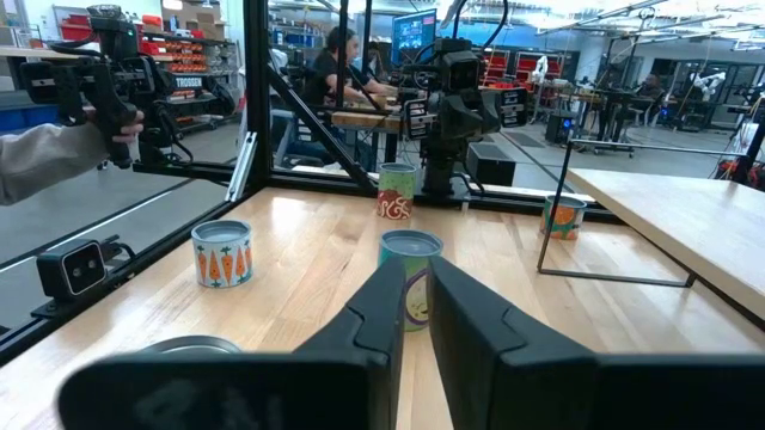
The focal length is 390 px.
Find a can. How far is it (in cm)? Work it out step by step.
Position in the image: (219, 237)
Edge pixels: (220, 220), (224, 286)
Span in the image = √((224 - 220)² + (286 - 220)²) = 66 px
True span ≈ 7.9 cm
Distance from the camera = focal length · true span / span in the image = 390 · 7.9 / 66 = 46.7 cm
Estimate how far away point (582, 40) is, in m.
4.058
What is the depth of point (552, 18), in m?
4.025
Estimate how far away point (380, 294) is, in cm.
8.0
